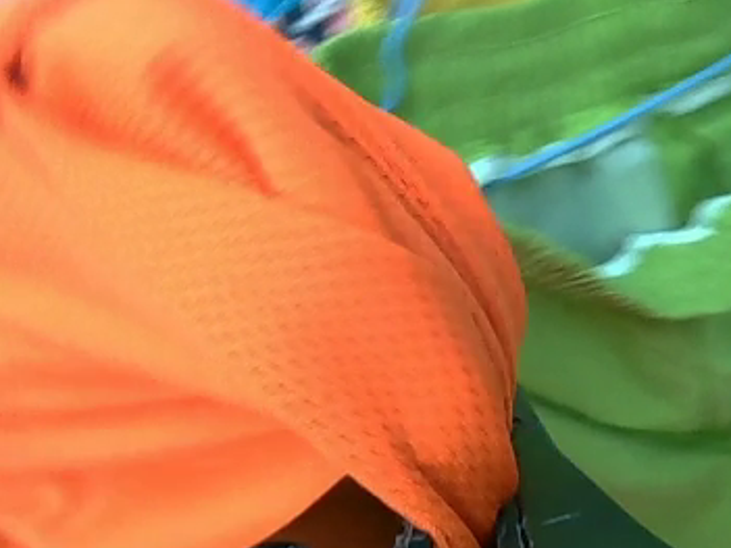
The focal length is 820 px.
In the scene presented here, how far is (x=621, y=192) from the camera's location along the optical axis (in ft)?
1.06

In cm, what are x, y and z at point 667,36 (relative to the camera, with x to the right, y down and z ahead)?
(11.5, -9.1, 31.4)

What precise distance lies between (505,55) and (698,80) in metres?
0.07

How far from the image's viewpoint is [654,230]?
32.5 centimetres

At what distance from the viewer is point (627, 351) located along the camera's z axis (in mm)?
310

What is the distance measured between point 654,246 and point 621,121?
0.05 meters

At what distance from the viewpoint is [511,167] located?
0.33 metres

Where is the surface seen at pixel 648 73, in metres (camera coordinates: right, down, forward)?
(0.109, -0.078, 0.317)

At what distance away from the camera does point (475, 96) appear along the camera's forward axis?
32.5 centimetres

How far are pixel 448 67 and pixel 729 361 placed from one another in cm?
15.6

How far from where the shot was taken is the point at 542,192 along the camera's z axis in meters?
0.33

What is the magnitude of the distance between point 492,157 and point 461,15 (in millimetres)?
53

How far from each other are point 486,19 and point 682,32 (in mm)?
75

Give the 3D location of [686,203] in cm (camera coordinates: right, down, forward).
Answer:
(12.9, -2.9, 32.3)

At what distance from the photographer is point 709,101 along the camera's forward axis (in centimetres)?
31.6

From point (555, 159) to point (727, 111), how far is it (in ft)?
0.23

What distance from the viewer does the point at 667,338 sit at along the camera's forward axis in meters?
0.31

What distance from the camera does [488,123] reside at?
328 mm
